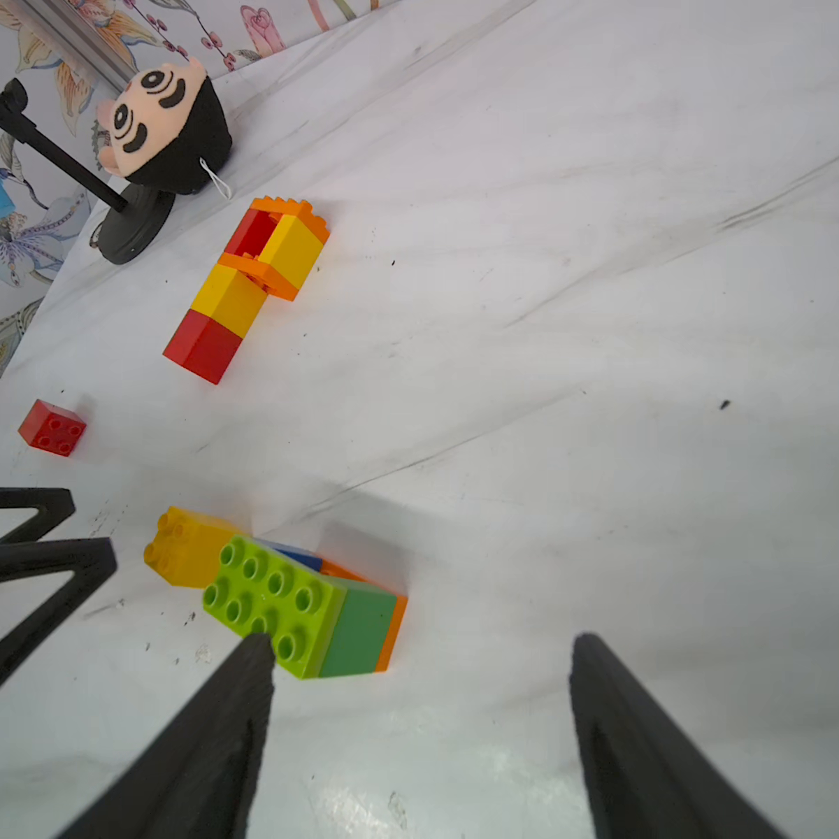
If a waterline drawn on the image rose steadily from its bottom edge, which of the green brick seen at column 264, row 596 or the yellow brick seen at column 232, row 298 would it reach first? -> The green brick
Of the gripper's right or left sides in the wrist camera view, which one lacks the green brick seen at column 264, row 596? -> Right
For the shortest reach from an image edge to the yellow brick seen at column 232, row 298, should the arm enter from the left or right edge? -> Left
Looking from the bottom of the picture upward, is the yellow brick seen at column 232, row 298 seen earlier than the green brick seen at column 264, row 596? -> No
